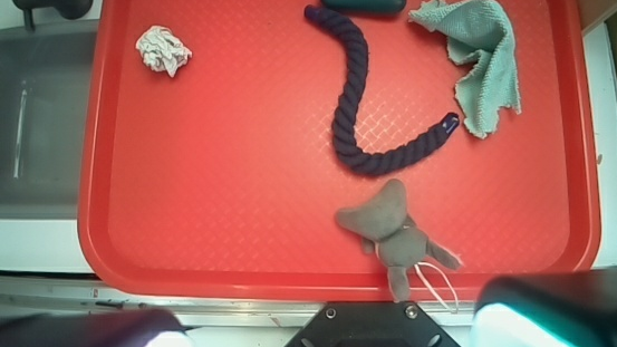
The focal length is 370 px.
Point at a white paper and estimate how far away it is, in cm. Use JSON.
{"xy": [164, 48], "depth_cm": 28.3}
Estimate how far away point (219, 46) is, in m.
0.307
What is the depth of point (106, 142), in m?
0.290
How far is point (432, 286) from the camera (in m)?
0.274
